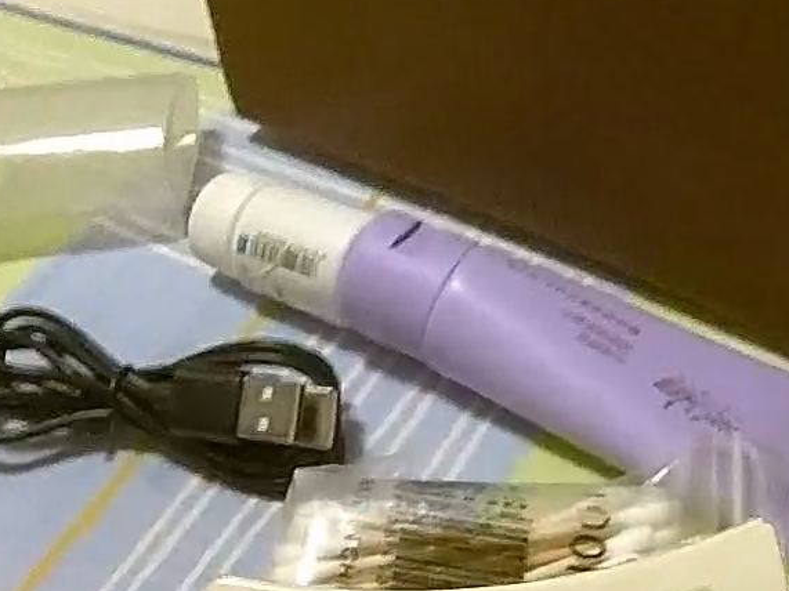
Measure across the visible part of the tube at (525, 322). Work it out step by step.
True size ≈ 3.0 cm
Endpoints: (488, 398), (552, 269)
Size in the image = √((552 - 488)² + (398 - 269)²) = 144 px
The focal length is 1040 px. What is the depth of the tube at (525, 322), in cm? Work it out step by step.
Distance from the camera = focal length × true size / size in the image = 1040 × 3.0 / 144 = 21.7 cm
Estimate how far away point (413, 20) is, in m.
0.22
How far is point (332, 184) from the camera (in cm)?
27.6
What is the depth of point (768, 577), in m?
0.13
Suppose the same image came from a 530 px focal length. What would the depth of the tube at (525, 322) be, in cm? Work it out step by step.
Distance from the camera = focal length × true size / size in the image = 530 × 3.0 / 144 = 11.0 cm
